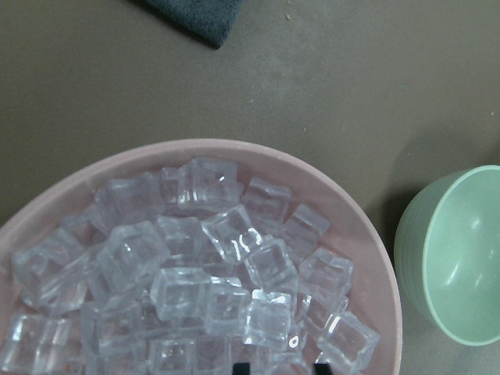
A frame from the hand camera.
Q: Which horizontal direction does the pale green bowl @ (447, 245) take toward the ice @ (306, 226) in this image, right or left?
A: left
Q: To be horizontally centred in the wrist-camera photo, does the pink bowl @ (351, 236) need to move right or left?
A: left
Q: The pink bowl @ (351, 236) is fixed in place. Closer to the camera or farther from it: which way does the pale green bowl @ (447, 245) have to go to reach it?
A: closer
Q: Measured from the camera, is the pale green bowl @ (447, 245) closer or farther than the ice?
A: farther
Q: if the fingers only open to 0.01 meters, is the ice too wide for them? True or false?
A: true
